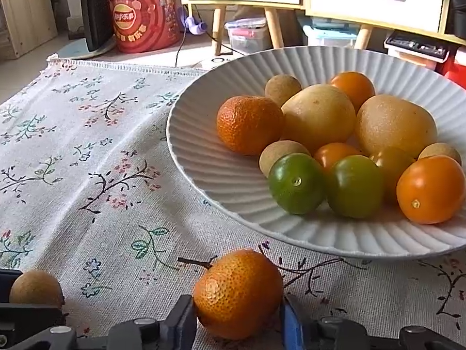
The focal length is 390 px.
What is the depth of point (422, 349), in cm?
7.6
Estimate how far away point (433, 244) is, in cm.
14.3
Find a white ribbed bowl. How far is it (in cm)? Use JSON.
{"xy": [230, 180], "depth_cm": 19.0}
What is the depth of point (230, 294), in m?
0.13
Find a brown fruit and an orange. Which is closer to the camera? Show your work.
Brown fruit: pixel (41, 288), depth ≈ 15.2 cm
Orange: pixel (239, 292), depth ≈ 12.9 cm
Depths: 12.9 < 15.2
Closer to the camera: orange
